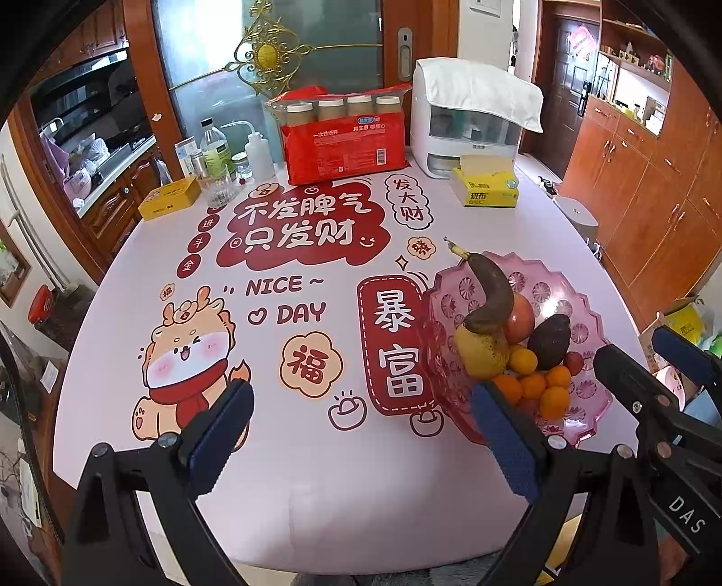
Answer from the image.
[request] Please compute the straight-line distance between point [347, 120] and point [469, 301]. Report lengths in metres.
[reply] 0.45 metres
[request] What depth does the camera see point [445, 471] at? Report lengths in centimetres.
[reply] 26 centimetres
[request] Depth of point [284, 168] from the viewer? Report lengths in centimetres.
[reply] 67 centimetres
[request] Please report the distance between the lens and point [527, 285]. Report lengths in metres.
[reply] 0.35 metres
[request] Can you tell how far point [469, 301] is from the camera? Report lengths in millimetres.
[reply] 348 millimetres
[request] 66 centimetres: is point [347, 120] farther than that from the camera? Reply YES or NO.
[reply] NO
